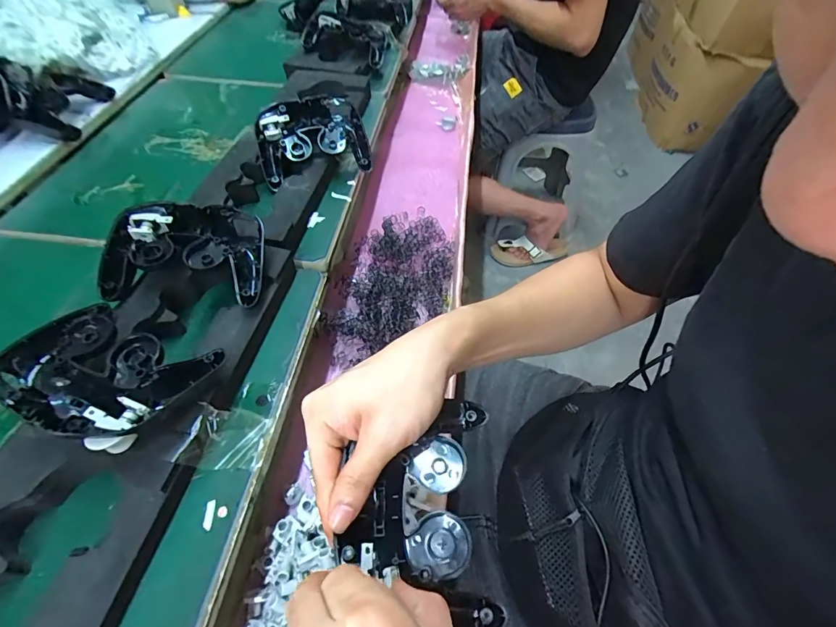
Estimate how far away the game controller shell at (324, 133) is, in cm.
53.1
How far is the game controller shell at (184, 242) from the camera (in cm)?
37.9
